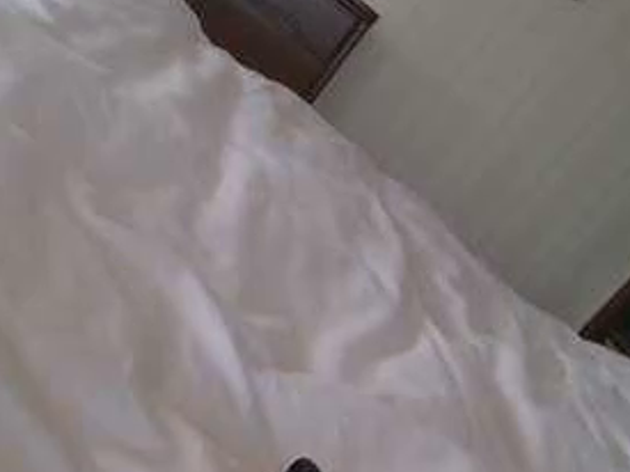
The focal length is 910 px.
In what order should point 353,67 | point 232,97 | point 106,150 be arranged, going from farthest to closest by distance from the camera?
point 353,67, point 232,97, point 106,150

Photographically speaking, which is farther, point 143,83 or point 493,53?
point 493,53

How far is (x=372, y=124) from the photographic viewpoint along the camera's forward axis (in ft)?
11.911

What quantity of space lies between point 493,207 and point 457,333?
2953 mm

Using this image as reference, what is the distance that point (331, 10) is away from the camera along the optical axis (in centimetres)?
304.3

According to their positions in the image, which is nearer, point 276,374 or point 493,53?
point 276,374

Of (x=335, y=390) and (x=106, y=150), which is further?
(x=106, y=150)

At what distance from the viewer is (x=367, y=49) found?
139.73 inches

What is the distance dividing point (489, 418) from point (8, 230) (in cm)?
41.9

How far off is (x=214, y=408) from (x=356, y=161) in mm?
1070

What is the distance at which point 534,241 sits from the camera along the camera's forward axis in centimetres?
379.9

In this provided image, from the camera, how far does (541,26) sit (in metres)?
3.569

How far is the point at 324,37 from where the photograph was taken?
3066 millimetres

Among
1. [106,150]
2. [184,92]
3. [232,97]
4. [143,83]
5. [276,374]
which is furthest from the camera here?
[232,97]

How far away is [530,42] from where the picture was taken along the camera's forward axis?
358.2 cm

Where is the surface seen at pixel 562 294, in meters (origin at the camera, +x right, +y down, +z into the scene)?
(1.028, 0.250, 3.863)

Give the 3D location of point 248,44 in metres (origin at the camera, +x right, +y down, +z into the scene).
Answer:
(-0.223, -0.623, 3.052)

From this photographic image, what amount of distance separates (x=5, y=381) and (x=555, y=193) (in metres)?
3.640

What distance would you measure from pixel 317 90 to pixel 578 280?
4.841 ft

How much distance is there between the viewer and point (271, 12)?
9.945 feet

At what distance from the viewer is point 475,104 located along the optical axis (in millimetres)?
3634

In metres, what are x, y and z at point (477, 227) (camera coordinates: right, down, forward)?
(0.654, -0.026, 3.762)

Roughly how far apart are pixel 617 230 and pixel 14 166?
3.679 metres
